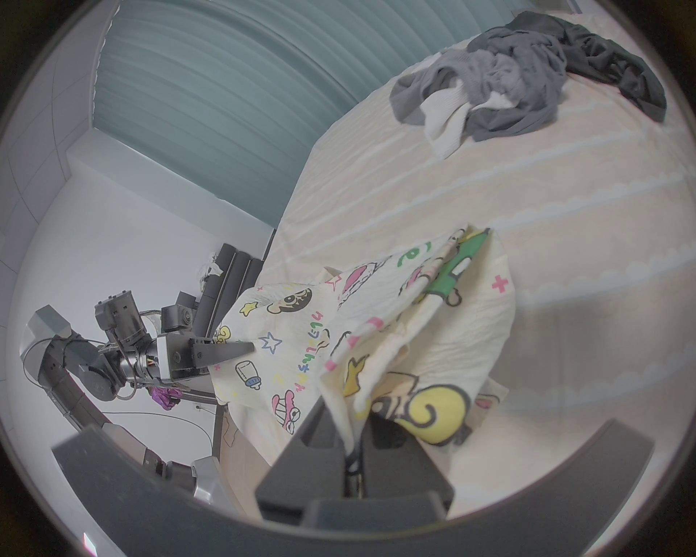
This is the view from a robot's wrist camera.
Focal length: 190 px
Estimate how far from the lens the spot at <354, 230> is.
32.1 centimetres
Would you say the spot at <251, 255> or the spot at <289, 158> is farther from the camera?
The spot at <251, 255>
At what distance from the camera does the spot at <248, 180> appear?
161.3 centimetres
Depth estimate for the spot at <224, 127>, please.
109.5 centimetres
